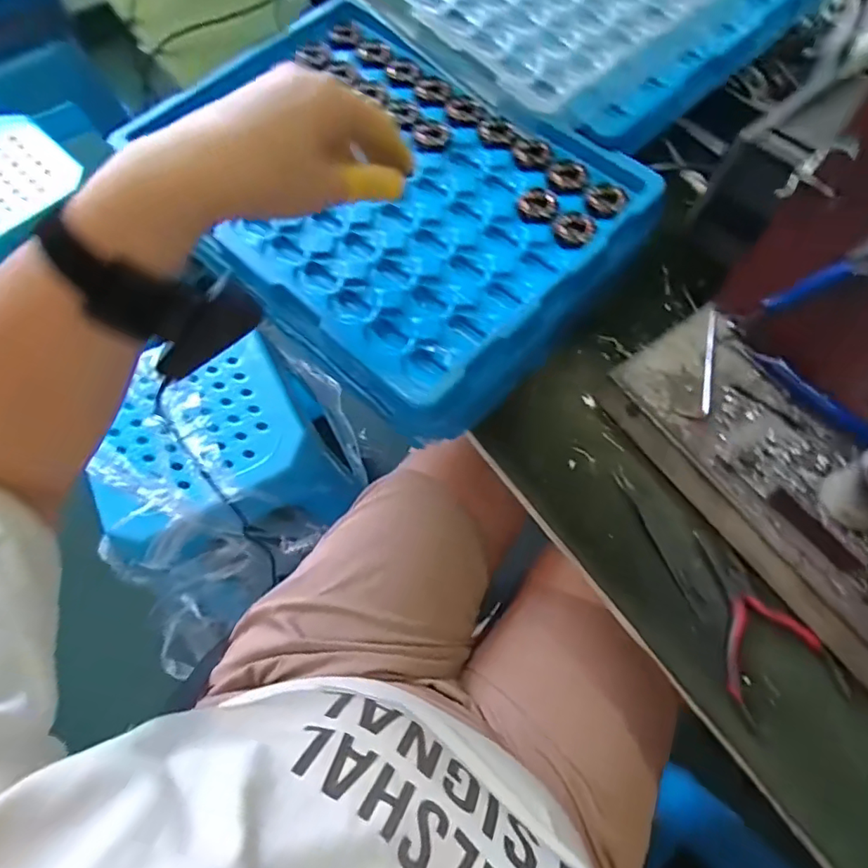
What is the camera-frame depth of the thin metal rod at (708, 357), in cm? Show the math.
Edges: (712, 308), (704, 418)
Real size parallel to the image plane ≈ 7.7 cm
Size in the image = √((712 - 704)² + (418 - 308)²) = 110 px
Focal length ≈ 530 px
Distance from the camera = focal length × real size / size in the image = 530 × 7.7 / 110 = 37.1 cm
